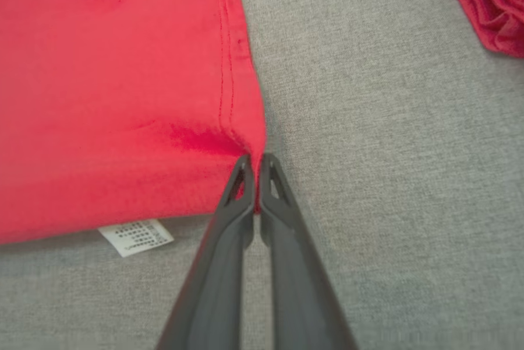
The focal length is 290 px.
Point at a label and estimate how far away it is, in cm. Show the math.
Position in the image: (135, 236)
Opposite edges: (133, 222), (139, 253)
Apparent size = √((139 − 133)² + (253 − 222)²) = 32 px
Actual size ≈ 1.6 cm
Depth = focal length × actual size / apparent size = 290 × 1.6 / 32 = 14.5 cm
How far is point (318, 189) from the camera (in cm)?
14.5
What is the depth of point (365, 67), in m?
0.163
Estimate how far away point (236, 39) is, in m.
0.188
